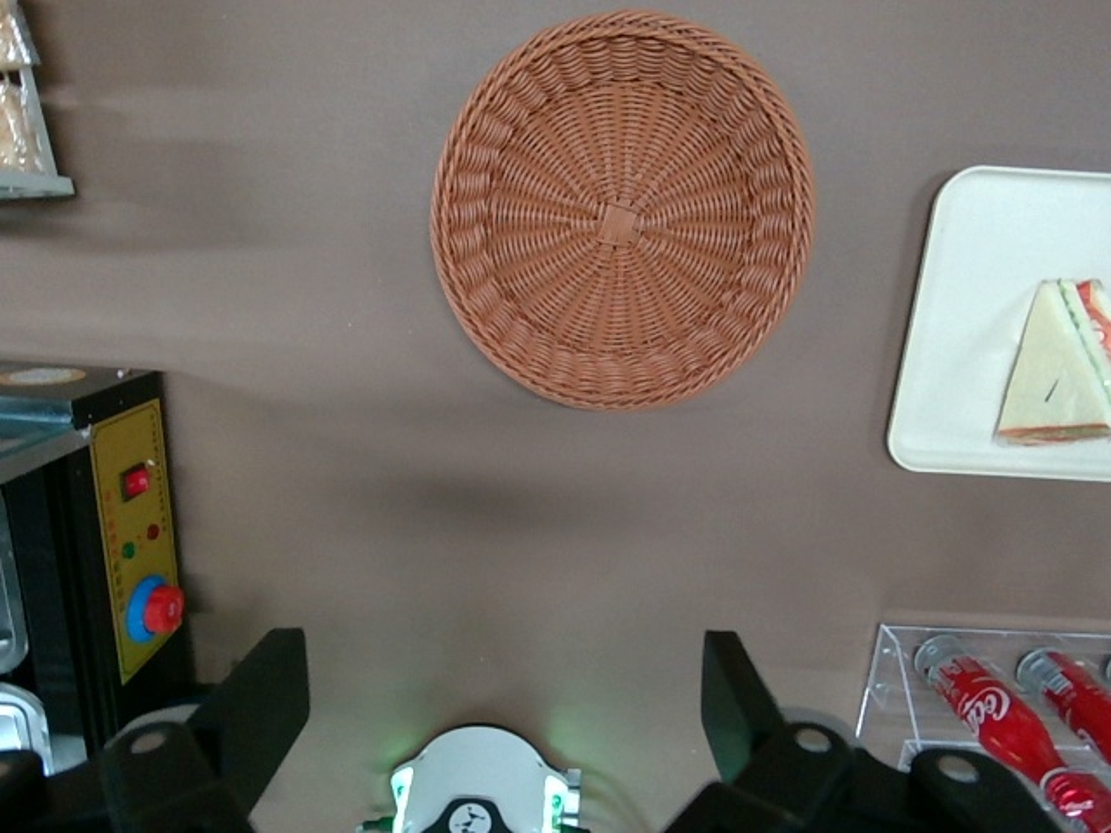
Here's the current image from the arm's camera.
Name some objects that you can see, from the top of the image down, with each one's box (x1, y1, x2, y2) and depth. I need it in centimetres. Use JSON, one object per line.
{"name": "round wicker basket", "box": [431, 12, 812, 410], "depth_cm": 55.3}
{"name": "white square plate", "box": [887, 167, 1111, 481], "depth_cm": 56.9}
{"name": "plastic-wrapped bread", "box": [996, 279, 1111, 444], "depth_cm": 55.6}
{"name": "black and yellow machine", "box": [0, 361, 196, 764], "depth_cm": 53.6}
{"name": "clear plastic tray", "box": [856, 625, 1111, 786], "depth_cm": 70.3}
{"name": "red soda bottle", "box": [915, 635, 1111, 833], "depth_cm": 55.9}
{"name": "red soda bottle", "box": [1016, 649, 1111, 762], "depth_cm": 64.7}

